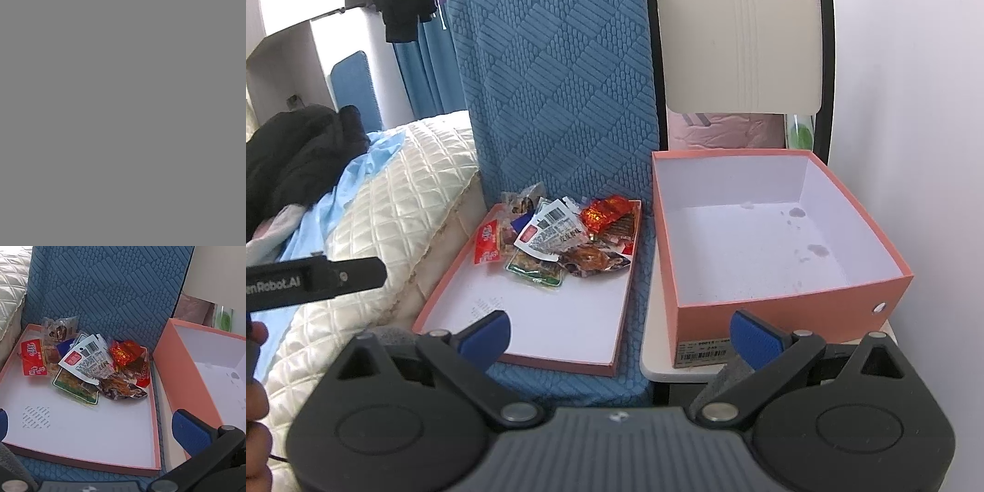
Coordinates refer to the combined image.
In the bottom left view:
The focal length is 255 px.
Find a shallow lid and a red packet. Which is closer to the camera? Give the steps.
Shallow lid: pixel (91, 438), depth ~ 46.1 cm
Red packet: pixel (33, 356), depth ~ 55.9 cm
Comparison: 46.1 < 55.9
Answer: shallow lid
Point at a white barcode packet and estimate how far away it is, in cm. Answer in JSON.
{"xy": [87, 362], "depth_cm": 55.1}
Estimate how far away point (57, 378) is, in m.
0.54
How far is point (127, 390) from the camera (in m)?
0.56
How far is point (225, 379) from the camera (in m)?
0.65
